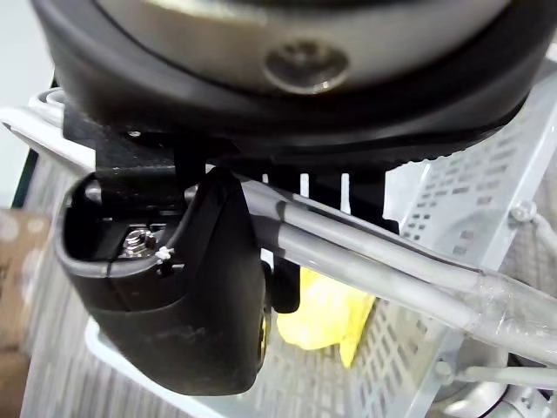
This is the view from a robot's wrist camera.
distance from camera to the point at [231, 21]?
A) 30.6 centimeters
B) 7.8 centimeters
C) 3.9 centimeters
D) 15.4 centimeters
C
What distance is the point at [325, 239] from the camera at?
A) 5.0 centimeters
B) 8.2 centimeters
B
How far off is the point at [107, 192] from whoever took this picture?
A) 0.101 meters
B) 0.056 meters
B
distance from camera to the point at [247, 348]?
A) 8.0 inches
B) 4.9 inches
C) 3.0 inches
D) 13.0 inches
C
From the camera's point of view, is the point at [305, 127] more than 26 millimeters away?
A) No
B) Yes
B
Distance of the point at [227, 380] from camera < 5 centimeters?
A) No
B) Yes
A
